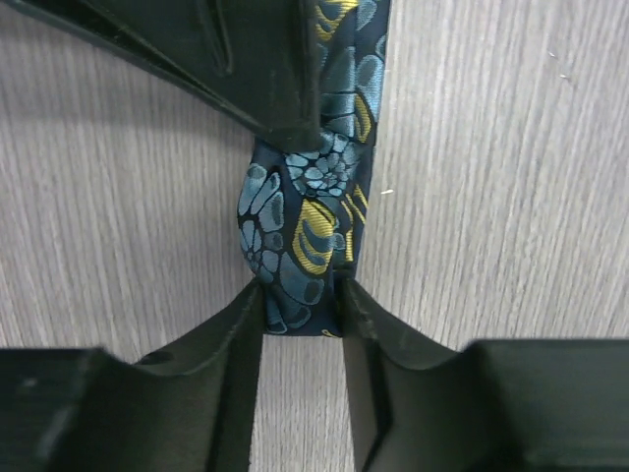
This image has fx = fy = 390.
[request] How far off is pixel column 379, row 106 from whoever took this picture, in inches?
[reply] 5.0 in
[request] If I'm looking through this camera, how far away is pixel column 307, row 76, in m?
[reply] 0.097 m
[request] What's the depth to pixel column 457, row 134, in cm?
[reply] 13.5 cm
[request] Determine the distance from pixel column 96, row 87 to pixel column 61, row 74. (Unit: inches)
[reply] 0.5 in
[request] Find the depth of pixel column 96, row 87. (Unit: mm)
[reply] 130 mm
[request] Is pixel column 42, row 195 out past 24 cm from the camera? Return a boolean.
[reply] false
